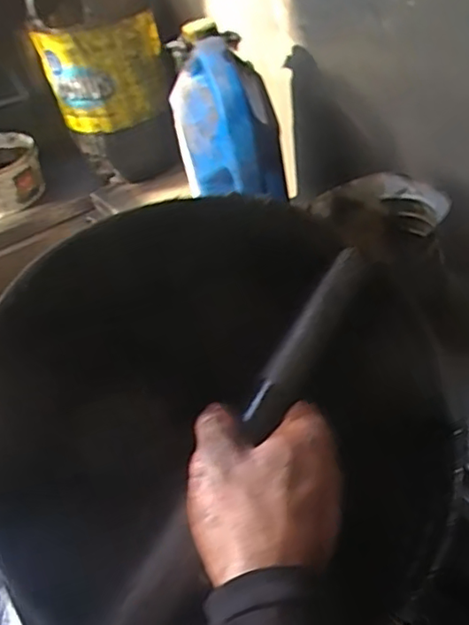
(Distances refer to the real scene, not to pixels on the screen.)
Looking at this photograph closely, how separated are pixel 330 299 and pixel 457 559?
0.427 m

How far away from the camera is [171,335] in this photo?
0.569m

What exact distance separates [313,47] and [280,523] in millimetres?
718

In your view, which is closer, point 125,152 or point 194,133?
point 194,133

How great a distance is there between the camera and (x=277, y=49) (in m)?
0.862

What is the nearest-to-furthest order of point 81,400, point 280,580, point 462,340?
1. point 280,580
2. point 81,400
3. point 462,340

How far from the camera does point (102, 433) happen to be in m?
0.627

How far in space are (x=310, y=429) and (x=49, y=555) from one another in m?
0.479

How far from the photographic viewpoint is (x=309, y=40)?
806 millimetres

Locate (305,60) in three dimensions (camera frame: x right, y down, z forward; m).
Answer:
(0.101, -0.351, 0.839)

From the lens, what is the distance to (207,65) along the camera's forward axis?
2.282 feet

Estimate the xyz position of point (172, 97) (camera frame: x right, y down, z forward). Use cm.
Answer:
(-7.8, -27.5, 77.7)

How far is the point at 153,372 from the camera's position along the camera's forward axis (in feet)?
1.950

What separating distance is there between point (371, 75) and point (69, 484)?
24.20 inches

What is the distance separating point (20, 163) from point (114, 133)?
0.190 m

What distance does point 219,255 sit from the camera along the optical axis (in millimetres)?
515

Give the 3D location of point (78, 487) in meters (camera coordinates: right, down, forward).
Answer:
(-0.171, 0.194, 0.647)

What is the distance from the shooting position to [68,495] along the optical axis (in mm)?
650

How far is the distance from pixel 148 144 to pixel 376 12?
503 millimetres

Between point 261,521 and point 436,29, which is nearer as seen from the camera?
point 261,521

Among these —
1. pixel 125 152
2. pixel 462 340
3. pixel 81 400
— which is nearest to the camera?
pixel 81 400

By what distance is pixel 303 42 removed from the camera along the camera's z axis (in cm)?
82.3

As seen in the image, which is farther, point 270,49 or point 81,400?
point 270,49
